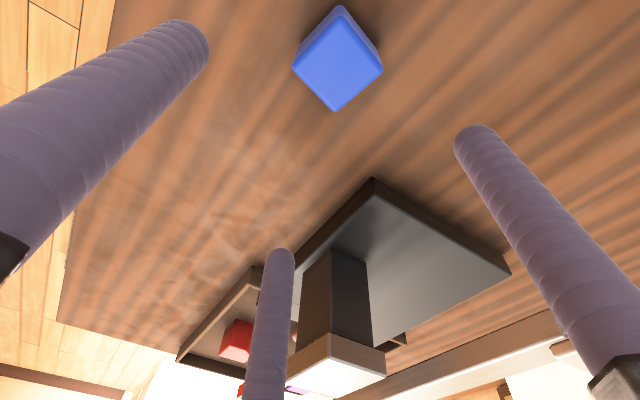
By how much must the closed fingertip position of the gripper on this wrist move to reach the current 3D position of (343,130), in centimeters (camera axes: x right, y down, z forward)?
(1.7, -2.7, 5.6)

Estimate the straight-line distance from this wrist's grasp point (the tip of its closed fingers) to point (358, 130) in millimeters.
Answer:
67

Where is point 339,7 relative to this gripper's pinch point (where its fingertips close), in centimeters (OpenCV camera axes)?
(1.1, -7.3, 0.4)

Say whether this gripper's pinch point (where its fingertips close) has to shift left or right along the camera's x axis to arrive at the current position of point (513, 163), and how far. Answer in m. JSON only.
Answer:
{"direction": "right", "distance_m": 0.064}

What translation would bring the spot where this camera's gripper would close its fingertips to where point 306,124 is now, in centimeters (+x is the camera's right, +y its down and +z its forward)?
(-0.7, -3.0, 5.5)

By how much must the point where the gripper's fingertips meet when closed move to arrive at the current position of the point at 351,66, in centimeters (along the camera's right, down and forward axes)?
(1.6, -4.3, 0.0)

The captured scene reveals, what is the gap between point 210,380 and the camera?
249.6cm

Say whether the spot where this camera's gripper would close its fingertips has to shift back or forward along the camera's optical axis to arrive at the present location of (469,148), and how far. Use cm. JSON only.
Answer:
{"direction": "back", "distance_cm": 2.5}

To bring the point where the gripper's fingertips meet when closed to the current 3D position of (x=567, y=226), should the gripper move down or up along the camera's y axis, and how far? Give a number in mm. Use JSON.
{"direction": "down", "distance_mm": 24}

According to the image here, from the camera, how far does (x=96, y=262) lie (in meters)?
0.301

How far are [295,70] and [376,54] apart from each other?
0.131 ft

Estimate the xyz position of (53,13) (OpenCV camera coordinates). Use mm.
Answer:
(-762, -533, 874)

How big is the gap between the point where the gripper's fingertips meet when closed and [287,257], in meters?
0.059

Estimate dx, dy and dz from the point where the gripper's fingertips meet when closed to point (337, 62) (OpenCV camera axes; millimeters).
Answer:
(9, -45, -1)

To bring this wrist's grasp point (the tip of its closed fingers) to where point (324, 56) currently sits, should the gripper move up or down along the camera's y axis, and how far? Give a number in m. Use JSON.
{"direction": "up", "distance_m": 0.047}

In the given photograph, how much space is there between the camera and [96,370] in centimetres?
271.3

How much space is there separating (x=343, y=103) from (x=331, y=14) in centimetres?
4.0

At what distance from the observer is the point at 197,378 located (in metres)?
2.453

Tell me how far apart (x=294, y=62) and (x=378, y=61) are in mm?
39

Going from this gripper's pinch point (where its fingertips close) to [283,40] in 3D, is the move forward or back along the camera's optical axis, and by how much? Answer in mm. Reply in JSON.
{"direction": "forward", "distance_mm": 23}
